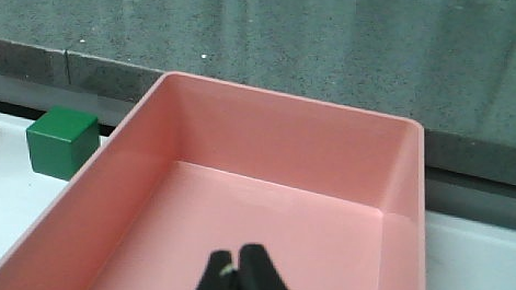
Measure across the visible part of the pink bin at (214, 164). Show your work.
Actual size: about 25.3 cm
Edges: (13, 246), (423, 241)
Size in pixels = sqrt((423 - 13)^2 + (246 - 241)^2) = 410 px
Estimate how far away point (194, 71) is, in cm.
52.1
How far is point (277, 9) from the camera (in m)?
0.680
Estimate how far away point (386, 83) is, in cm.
53.7
